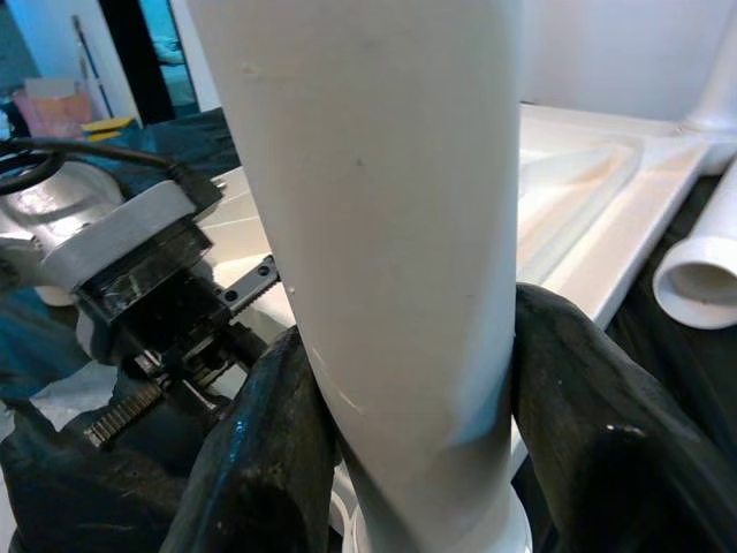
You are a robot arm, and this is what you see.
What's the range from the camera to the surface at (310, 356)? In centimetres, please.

It's 6.9 cm away.

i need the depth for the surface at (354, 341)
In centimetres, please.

6.1 cm, roughly.

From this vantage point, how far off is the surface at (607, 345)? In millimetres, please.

66 mm or so.

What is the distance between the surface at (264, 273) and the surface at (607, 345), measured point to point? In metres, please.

Estimated: 0.172 m.

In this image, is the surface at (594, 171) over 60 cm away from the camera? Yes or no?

no

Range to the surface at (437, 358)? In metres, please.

Depth: 0.062 m.

